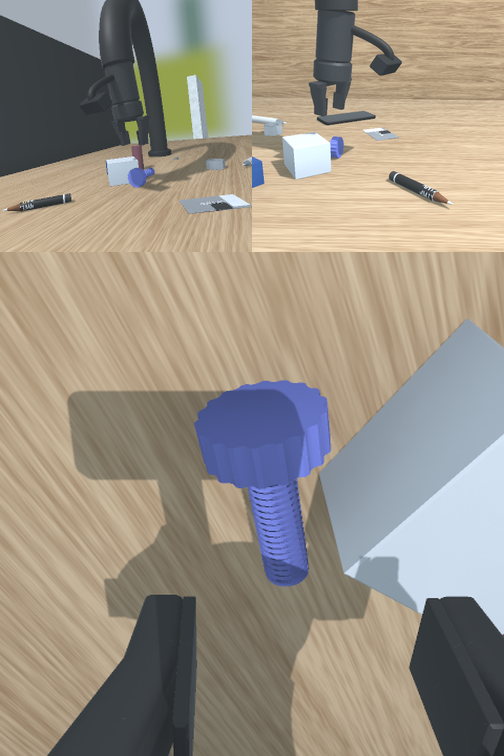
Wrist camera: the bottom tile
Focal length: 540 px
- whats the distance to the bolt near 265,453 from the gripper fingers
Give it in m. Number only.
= 0.050
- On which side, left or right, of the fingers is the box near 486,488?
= right
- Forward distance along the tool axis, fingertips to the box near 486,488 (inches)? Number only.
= 1.3
